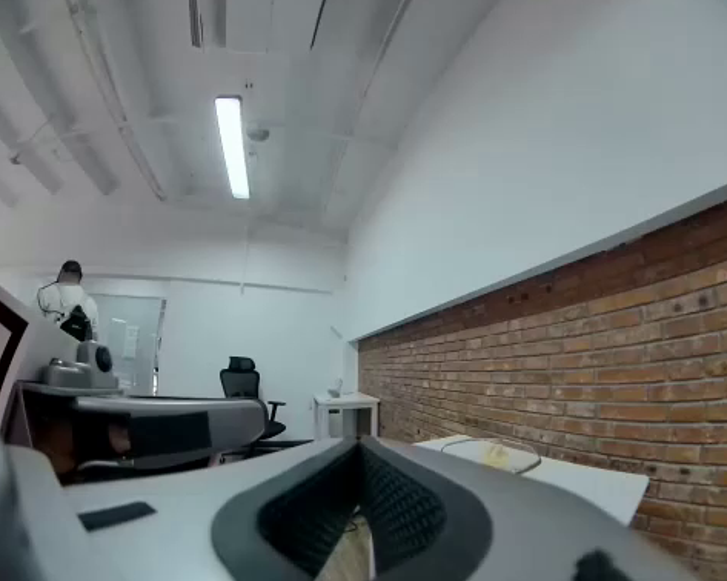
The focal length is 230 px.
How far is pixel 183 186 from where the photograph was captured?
2.643 metres

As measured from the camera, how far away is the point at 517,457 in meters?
0.504

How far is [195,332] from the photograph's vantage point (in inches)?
100.75

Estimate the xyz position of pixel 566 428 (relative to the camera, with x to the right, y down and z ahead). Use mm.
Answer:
(757, 478, 599)

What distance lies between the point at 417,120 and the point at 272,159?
157.0cm

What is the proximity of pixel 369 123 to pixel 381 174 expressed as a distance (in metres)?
0.608

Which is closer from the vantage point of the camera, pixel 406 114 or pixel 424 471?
pixel 424 471

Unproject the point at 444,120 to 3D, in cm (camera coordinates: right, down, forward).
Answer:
(55.1, -117.7, 140.1)

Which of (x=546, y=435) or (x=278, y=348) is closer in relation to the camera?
(x=546, y=435)

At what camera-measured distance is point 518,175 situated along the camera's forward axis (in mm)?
851

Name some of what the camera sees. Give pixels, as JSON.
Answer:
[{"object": "table", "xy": [594, 488]}, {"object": "lid", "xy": [489, 455]}]

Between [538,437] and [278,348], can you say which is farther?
[278,348]

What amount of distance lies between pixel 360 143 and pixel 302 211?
1458 mm

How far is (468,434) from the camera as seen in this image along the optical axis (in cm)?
104.8

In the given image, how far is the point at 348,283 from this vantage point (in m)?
3.226

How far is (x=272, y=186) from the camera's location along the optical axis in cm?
279.9

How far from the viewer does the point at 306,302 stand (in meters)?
3.131

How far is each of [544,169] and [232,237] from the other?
3459 mm
